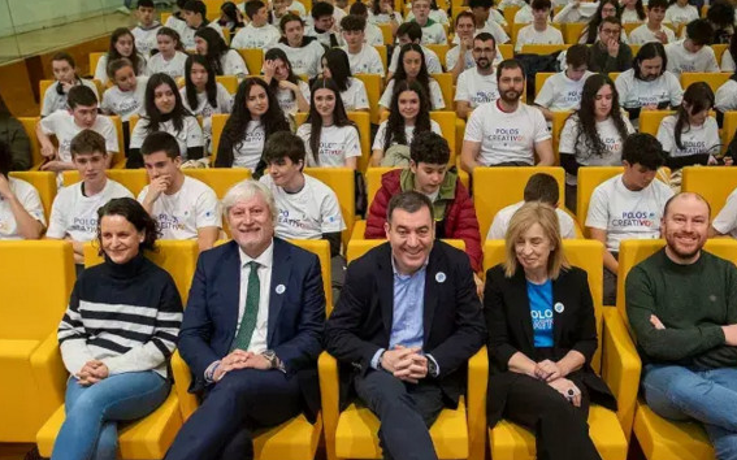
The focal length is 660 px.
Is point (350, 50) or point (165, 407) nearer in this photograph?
point (165, 407)

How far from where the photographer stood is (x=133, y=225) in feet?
7.93

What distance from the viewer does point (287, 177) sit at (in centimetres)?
312

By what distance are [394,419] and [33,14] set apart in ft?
23.8

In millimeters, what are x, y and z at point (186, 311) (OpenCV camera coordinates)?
(-655, 296, 2414)

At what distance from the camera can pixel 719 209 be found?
324cm

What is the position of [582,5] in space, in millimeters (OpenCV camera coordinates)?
(2249, -2337, 6908)

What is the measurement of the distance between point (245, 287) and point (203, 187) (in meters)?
0.98

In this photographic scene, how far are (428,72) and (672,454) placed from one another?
12.2 ft

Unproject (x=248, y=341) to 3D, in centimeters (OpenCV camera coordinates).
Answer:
(-43, 40, 238)

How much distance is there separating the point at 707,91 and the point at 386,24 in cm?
411

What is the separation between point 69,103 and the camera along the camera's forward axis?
4118 mm

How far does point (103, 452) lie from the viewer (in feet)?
7.22

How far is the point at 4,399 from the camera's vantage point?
2.52 m

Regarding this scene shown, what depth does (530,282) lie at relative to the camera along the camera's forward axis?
2344mm

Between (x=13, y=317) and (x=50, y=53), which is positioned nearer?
(x=13, y=317)

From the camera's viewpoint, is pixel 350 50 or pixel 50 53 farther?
pixel 50 53

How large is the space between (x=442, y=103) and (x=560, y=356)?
291cm

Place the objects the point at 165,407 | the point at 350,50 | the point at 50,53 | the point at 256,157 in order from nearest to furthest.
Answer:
the point at 165,407 → the point at 256,157 → the point at 350,50 → the point at 50,53

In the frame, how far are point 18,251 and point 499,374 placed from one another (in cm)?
193

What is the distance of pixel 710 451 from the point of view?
2.09 m

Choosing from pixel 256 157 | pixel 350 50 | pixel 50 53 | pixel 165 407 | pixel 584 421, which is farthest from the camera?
pixel 50 53

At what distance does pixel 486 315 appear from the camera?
2.36m
